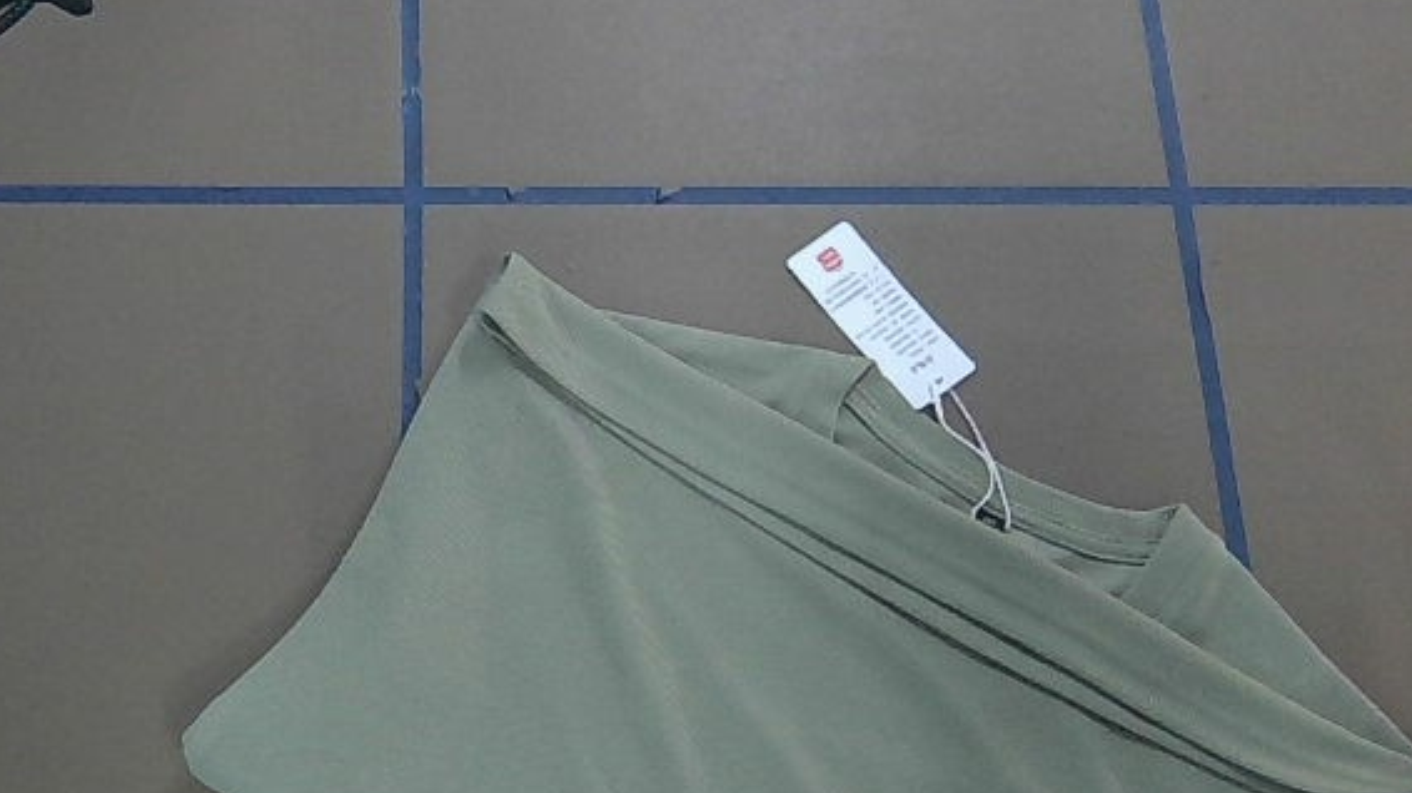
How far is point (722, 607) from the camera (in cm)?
81.8
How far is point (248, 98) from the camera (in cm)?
92.2
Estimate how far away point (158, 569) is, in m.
0.826
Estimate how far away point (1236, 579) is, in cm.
82.3
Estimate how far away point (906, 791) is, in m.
0.787
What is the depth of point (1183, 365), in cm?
86.5
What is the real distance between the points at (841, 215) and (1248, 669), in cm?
29.1
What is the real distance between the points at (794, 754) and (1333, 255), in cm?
39.2
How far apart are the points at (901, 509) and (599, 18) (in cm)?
31.0
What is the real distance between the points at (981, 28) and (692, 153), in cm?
17.8
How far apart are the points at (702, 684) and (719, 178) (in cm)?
26.7
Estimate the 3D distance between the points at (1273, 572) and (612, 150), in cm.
38.1
